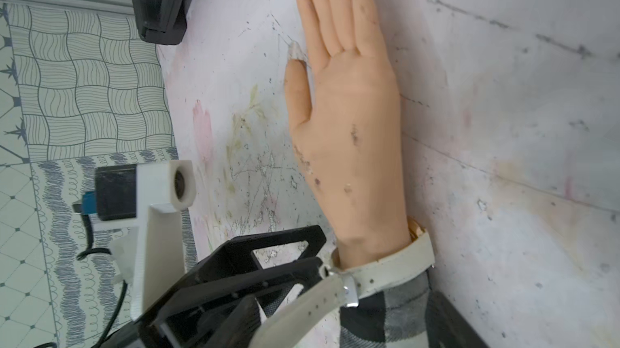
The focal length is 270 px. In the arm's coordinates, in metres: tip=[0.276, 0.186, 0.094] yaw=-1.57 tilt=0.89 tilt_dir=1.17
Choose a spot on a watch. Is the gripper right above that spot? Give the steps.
Watch: at (393, 267)
Where the gripper would land: (455, 239)
Gap right in the picture ≈ -0.013 m
Gap up in the picture ≈ -0.007 m
Picture right, in the arm's axes = (cos(yaw), sin(yaw)) = (cos(-1.57), sin(-1.57)) = (0.001, -1.000)
Picture up, in the arm's axes = (-sin(yaw), cos(yaw)) = (1.000, 0.001)
Move = gap right × picture right + gap up × picture up = -0.013 × (0.001, -1.000) + (-0.007) × (1.000, 0.001) = (-0.007, 0.013) m
New position = tip + move = (0.276, 0.186) + (-0.007, 0.013) = (0.269, 0.199) m
Length of the move = √((-0.007)² + 0.013²) = 0.015 m
Lined up (within 0.02 m)? 0.015 < 0.02, so yes
